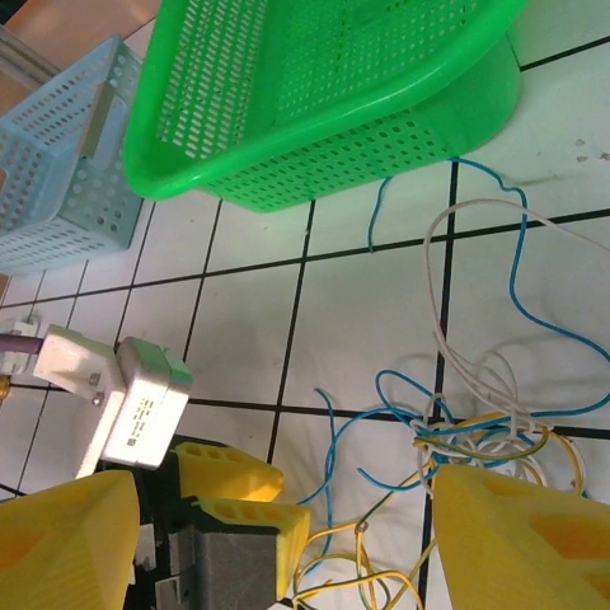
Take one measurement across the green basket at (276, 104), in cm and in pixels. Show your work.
Actual size ≈ 24.4 cm
Opposite edges: (135, 105), (514, 105)
Apparent size = 514 − 135 = 379 px
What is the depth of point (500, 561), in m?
0.07
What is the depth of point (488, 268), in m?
0.25
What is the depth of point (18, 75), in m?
0.77
